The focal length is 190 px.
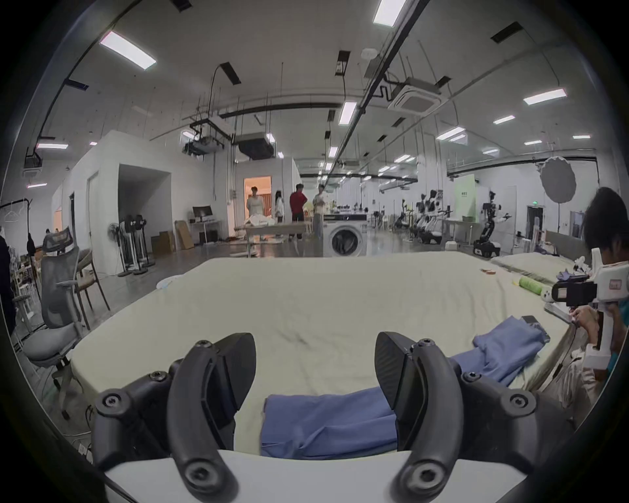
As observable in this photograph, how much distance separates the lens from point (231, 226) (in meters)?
6.632

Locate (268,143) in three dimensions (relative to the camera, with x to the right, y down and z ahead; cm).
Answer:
(-163.6, -381.8, 573.0)

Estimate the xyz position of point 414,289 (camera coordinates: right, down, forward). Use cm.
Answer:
(41.4, 15.9, 69.5)

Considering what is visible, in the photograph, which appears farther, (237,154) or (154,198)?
(237,154)

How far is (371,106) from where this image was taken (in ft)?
19.217

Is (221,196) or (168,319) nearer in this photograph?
(168,319)

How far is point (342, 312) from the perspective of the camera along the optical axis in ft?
1.878

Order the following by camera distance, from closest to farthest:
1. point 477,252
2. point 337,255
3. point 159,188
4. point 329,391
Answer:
point 329,391
point 337,255
point 477,252
point 159,188

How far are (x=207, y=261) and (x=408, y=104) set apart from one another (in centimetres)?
459.0

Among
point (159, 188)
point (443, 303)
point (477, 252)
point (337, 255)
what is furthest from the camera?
point (159, 188)

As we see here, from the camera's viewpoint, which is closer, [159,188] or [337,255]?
[337,255]

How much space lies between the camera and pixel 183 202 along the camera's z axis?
481.3cm

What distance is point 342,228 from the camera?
7.835 feet

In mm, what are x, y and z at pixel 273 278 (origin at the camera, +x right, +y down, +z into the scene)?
(-203, 127, 876)

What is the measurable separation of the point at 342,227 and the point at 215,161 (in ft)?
20.785

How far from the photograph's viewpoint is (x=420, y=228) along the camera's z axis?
519.8 centimetres

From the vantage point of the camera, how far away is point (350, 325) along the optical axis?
0.498 m

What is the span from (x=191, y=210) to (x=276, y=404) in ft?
21.884

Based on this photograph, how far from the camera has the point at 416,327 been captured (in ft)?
1.493

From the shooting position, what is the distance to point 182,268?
9.669 ft

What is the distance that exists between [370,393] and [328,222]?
2.209m

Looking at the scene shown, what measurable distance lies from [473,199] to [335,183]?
18.693 feet

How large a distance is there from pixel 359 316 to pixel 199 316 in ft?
1.692
